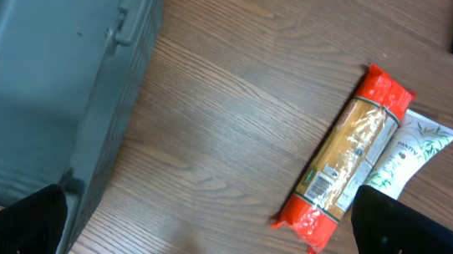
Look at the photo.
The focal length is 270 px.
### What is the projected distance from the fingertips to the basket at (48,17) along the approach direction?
35.9 centimeters along the approach axis.

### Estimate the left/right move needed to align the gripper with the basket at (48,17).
24.0 centimeters to the left, approximately.

